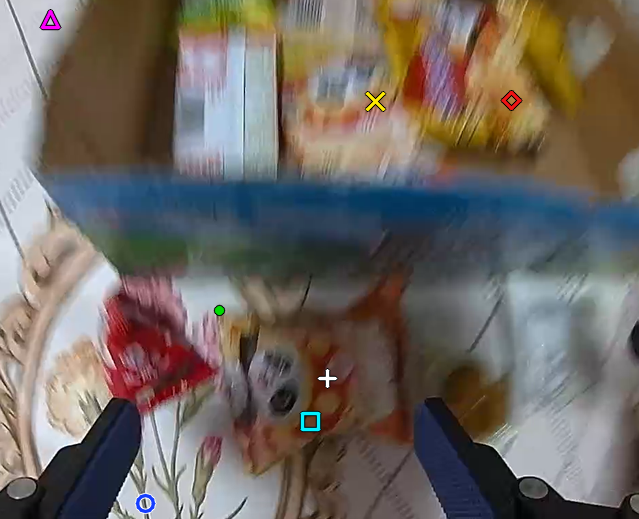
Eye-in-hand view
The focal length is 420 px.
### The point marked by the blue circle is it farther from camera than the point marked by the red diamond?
Nope.

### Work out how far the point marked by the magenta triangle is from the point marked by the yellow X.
0.209 metres.

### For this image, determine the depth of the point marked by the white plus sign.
0.176 metres.

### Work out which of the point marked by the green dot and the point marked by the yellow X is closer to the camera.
The point marked by the green dot.

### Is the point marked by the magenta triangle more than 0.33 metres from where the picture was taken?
Nope.

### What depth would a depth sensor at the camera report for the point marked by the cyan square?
0.172 metres.

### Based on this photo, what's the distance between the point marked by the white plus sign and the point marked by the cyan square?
0.020 metres.

